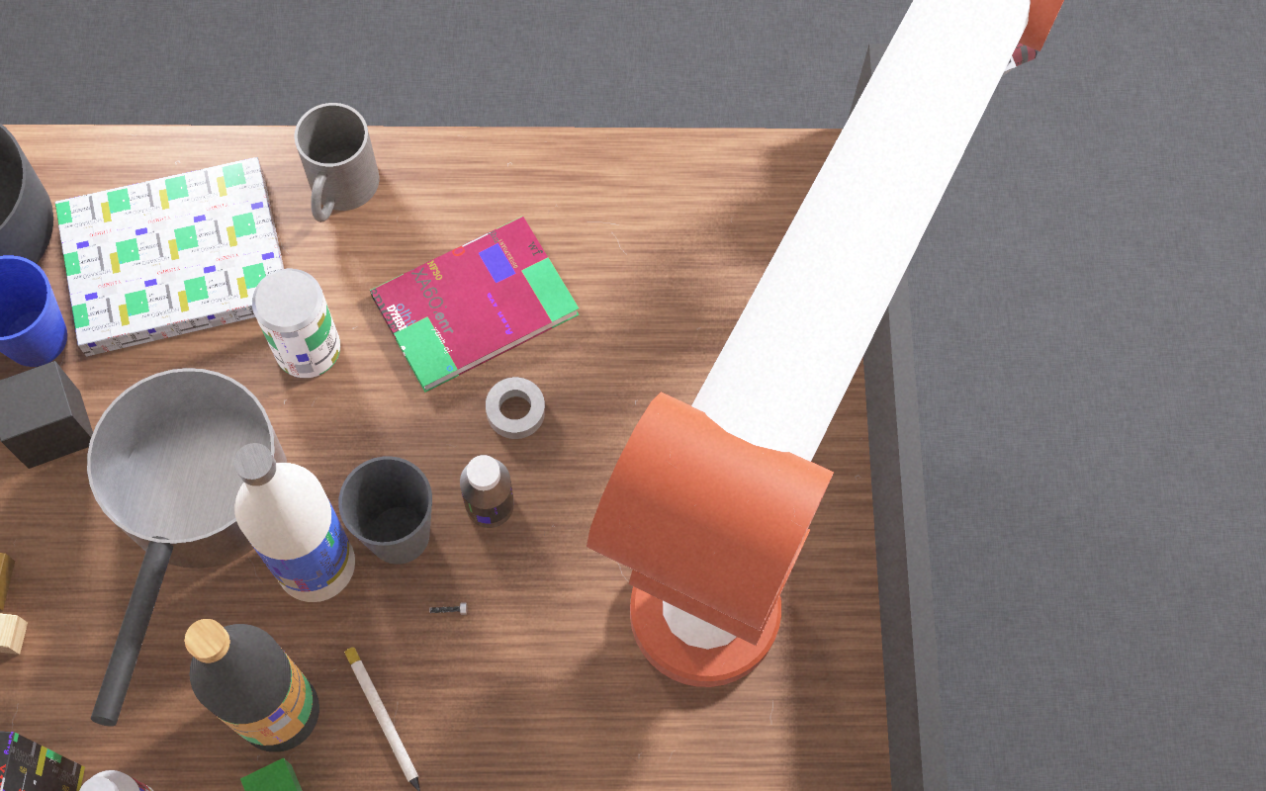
**At what distance from the camera does the cup at pixel 24,309 appear, in cm? Just the number.**
161

**distance from camera to the pen at pixel 383,717, in cm? Just the number.**
147

**Can you estimate how far the pen at pixel 383,717 is from pixel 141,321, in cm? Just the number.**
46

